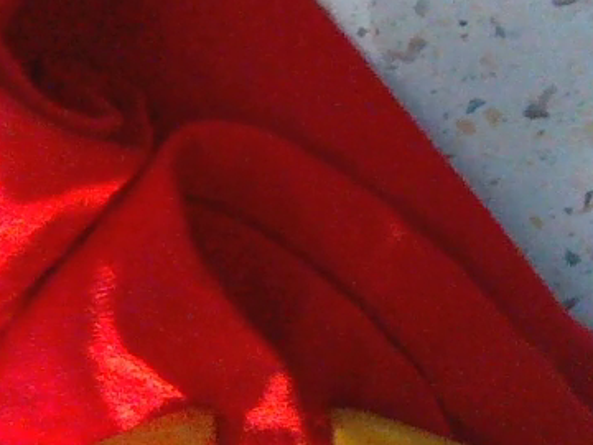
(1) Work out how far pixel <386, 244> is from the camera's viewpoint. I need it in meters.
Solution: about 0.079 metres
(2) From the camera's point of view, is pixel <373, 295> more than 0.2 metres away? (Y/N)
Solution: N
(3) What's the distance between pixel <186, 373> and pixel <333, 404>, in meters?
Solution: about 0.019 metres
